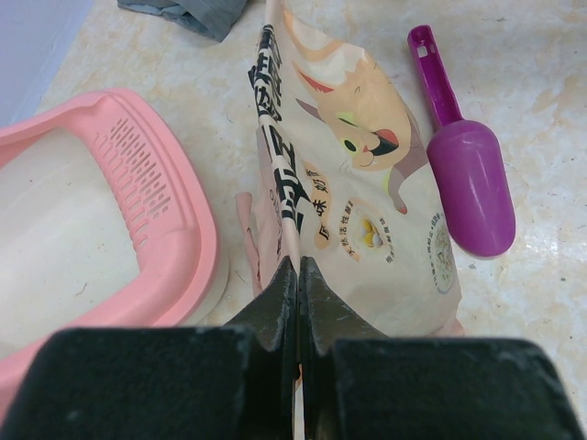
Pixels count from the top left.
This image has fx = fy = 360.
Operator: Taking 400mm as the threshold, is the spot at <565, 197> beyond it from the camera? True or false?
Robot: false
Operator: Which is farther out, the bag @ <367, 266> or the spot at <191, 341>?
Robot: the bag @ <367, 266>
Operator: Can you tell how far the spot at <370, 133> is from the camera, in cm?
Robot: 23.0cm
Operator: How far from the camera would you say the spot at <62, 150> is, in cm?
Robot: 38.1cm
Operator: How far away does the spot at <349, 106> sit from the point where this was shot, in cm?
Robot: 23.7cm
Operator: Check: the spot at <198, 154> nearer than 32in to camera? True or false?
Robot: true
